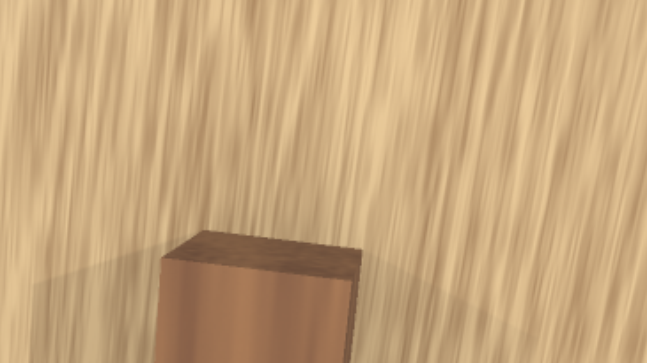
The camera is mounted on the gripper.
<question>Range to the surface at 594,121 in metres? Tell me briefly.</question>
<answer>Maybe 0.147m.</answer>
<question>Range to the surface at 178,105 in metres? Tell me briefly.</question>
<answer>Maybe 0.158m.</answer>
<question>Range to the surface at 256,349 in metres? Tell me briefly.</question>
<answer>Maybe 0.134m.</answer>
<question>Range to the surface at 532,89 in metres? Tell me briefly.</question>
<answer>Maybe 0.148m.</answer>
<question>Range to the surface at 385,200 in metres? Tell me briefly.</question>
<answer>Maybe 0.155m.</answer>
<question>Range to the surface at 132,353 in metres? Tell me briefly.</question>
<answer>Maybe 0.166m.</answer>
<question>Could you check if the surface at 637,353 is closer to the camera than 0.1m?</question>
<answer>no</answer>
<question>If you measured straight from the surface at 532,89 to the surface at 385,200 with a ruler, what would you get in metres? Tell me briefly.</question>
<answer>Just about 0.037m.</answer>
